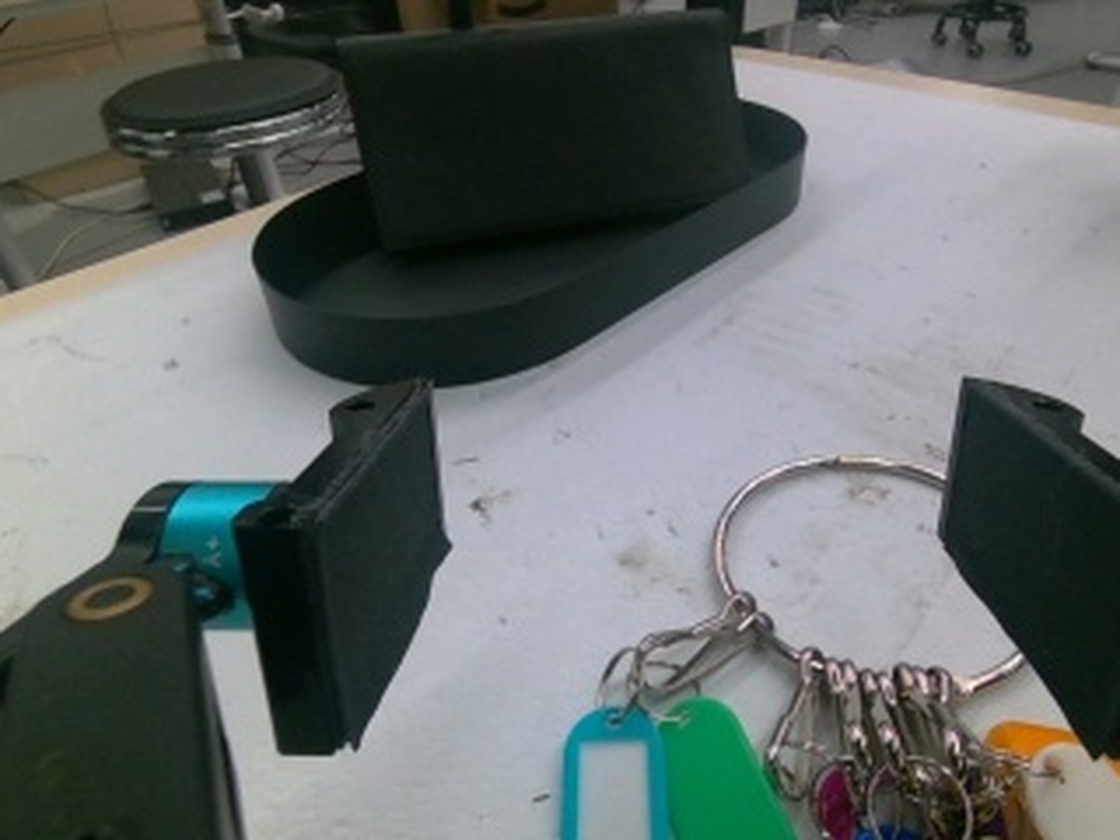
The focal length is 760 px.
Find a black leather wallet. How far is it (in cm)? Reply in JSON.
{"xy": [540, 127], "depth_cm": 35.5}
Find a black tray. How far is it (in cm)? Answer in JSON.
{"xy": [453, 316], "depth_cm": 26.2}
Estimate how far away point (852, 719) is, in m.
0.155
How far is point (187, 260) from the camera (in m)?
0.370
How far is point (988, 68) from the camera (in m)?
2.841
